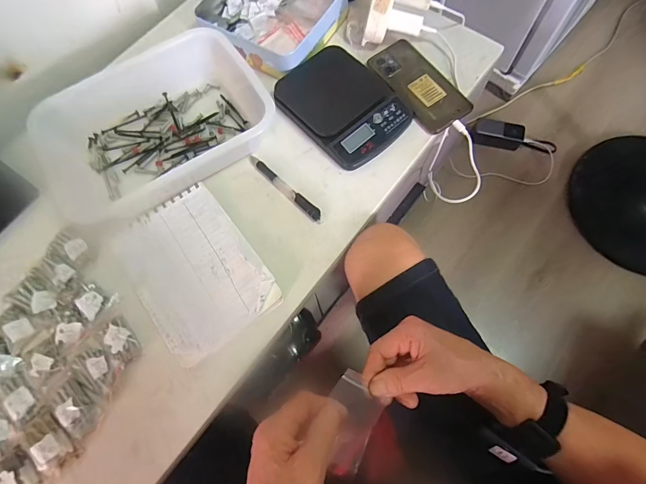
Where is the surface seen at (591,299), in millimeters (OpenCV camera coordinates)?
(628, 135, 839)

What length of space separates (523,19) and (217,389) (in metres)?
1.057

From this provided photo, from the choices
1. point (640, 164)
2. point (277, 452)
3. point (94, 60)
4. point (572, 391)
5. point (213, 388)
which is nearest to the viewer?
point (277, 452)

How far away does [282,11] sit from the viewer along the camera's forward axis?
1.943 ft

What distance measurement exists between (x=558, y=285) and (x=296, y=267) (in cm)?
71.1

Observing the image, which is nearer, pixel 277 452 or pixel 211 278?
pixel 277 452

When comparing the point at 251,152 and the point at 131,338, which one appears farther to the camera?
the point at 251,152

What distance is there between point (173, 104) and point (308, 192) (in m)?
0.255

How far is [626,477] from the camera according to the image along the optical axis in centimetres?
30.5

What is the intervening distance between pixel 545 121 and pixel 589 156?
0.518 feet

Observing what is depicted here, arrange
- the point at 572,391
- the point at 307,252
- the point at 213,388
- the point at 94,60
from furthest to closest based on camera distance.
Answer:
the point at 572,391 → the point at 94,60 → the point at 307,252 → the point at 213,388

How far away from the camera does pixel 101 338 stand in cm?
43.3

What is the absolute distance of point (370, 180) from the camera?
19.97 inches

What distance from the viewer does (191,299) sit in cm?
45.3

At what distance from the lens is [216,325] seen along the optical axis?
0.438 metres

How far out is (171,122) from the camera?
1.777ft

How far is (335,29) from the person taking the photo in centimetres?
58.7

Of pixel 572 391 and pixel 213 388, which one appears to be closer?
pixel 213 388

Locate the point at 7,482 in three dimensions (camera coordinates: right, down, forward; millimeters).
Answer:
(-324, 247, 379)

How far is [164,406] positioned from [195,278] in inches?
5.86

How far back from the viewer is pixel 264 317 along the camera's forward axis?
0.435 meters

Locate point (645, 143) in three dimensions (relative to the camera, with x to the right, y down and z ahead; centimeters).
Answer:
(86.4, -26.4, 95.9)

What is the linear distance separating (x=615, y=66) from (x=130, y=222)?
4.223 feet
